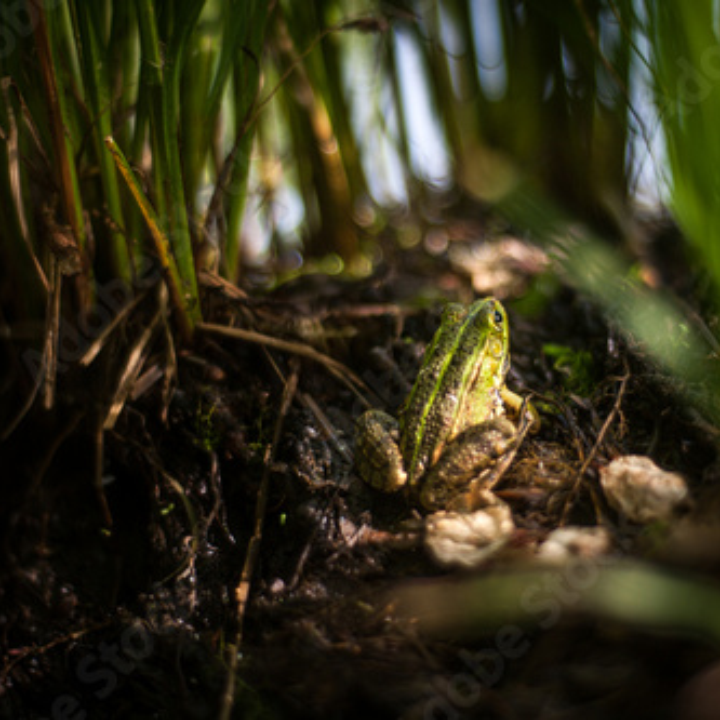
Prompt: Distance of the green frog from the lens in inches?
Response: 9.8

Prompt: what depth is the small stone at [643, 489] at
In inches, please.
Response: 7.9

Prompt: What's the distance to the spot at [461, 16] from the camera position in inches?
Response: 14.5

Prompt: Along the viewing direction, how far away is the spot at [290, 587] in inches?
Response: 8.7

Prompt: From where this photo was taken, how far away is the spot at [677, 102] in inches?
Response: 6.3

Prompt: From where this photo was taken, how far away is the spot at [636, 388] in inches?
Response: 9.1

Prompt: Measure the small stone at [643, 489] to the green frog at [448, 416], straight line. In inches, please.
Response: 2.7

